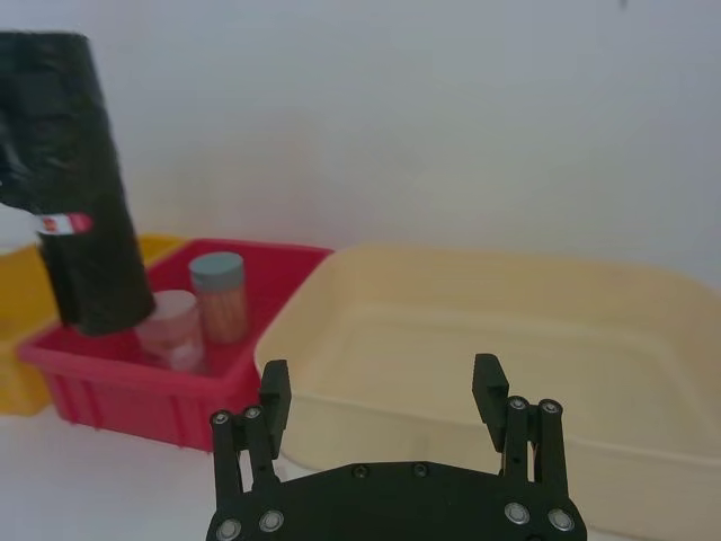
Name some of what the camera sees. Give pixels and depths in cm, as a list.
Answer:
- pink-lidded jar (172,327): 36.0 cm
- blue-lidded jar (216,295): 41.4 cm

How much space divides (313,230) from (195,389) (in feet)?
0.999

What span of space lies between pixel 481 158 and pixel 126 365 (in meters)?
0.379

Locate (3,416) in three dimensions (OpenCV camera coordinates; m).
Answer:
(-0.288, 0.117, 0.352)

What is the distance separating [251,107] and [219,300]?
9.33 inches

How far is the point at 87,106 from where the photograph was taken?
0.761ft

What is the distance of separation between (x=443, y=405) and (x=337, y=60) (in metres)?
0.358

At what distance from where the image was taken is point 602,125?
1.389 ft

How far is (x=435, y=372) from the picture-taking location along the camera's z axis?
402 mm

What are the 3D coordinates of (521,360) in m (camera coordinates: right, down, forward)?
(0.148, 0.084, 0.414)

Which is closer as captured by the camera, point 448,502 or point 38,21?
point 448,502

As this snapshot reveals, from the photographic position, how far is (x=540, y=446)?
0.431 feet

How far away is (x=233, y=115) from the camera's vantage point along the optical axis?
522 mm

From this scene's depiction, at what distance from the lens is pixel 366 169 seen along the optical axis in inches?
20.03

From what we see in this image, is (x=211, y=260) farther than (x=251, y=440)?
Yes

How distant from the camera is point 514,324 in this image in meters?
0.460

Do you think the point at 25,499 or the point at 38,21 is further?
the point at 38,21

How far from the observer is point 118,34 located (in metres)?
0.505
